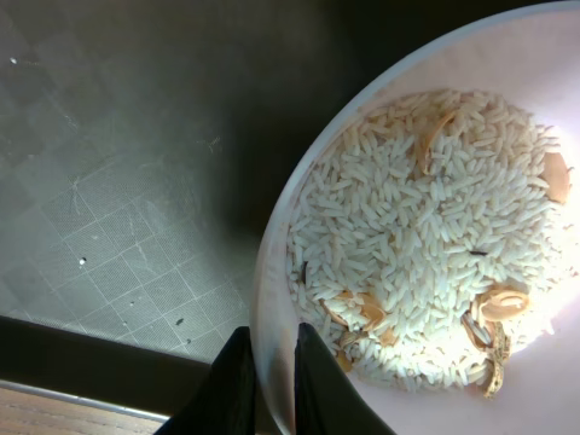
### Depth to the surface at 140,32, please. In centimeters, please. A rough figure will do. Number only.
11

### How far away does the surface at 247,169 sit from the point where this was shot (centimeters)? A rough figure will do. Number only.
12

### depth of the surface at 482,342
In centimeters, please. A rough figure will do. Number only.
13

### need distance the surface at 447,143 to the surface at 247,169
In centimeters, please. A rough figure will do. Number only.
6

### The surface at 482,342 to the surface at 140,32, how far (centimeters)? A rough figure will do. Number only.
14

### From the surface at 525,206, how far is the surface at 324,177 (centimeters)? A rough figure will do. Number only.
6

